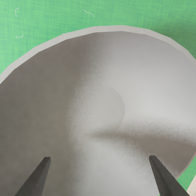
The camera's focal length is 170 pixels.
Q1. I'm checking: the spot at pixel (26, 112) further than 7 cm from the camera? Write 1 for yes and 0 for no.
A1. 1

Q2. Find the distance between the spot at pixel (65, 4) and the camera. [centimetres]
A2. Roughly 13.0 cm.

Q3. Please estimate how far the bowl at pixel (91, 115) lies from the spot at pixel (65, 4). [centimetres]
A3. 10.3 cm or so.

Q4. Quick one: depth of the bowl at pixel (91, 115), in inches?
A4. Depth: 6.9 in.

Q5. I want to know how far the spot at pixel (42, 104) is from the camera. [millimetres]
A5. That's 152 mm.

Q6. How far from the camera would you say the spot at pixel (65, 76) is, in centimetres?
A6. Roughly 14.5 cm.

